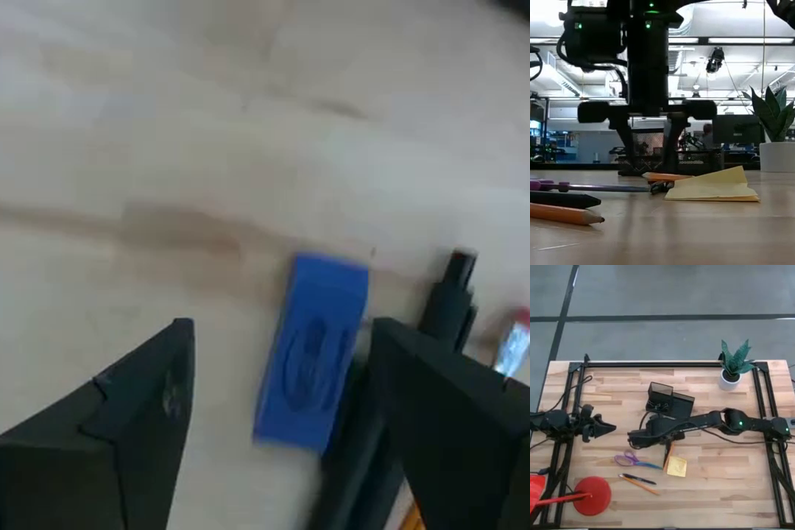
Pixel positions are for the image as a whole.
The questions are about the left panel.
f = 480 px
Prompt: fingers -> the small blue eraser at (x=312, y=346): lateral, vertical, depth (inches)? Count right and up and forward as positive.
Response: (0.3, -0.4, 0.7)

